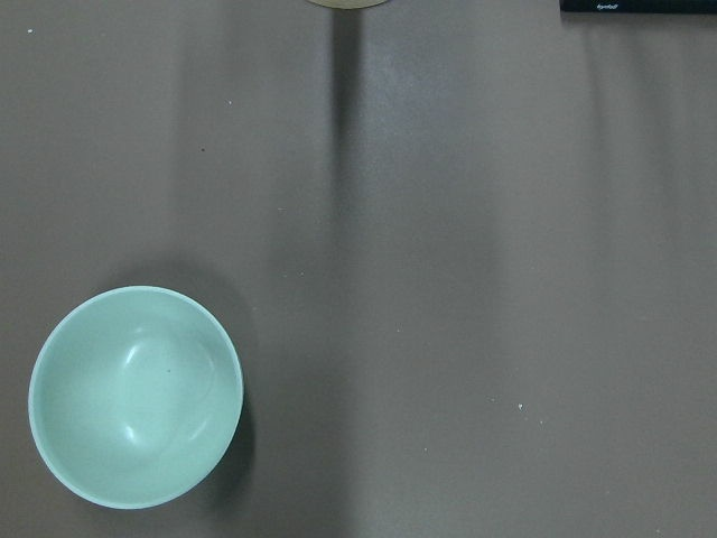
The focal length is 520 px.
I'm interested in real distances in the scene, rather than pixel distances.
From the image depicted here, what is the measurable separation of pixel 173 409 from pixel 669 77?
45.4 cm

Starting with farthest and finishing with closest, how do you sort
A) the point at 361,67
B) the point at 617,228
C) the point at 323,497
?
the point at 361,67 → the point at 617,228 → the point at 323,497

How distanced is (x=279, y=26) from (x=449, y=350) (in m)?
0.291

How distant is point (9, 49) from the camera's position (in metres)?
0.423

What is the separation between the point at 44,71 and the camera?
0.419 meters

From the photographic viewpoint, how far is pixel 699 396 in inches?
14.45

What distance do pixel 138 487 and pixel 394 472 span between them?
0.169 meters

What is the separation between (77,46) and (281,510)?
1.301 ft

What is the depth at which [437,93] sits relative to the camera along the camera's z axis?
0.408 metres

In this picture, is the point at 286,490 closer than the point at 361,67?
Yes

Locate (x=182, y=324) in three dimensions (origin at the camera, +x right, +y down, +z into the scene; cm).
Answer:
(-12.4, 4.0, 36.2)

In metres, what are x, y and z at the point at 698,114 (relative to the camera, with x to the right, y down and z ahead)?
(0.263, -0.118, 0.401)

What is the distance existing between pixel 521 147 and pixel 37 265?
381 mm

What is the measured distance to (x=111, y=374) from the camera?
0.367 meters

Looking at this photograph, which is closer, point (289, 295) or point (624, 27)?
point (289, 295)

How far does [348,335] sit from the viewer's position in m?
0.379

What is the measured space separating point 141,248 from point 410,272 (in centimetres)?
20.4

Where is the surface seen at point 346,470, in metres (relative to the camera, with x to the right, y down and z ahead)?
(-0.009, 0.143, 0.364)

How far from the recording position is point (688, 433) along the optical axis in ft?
1.191

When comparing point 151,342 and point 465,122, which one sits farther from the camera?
point 465,122

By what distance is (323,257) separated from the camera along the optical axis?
389mm

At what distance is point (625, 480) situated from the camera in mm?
359

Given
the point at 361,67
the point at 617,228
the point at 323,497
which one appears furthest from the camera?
the point at 361,67
